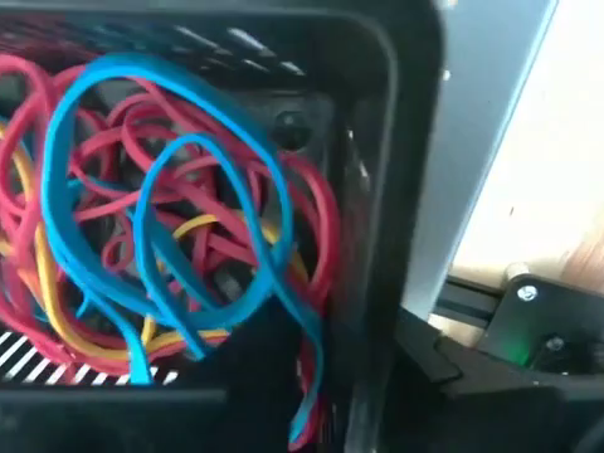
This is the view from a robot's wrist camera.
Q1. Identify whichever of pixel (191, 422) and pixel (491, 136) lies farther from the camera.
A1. pixel (491, 136)

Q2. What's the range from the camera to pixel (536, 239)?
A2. approximately 9.6 in

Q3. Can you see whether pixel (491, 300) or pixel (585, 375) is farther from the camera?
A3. pixel (491, 300)

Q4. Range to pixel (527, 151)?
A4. approximately 8.9 in

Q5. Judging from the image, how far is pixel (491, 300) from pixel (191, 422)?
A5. approximately 10.0 in

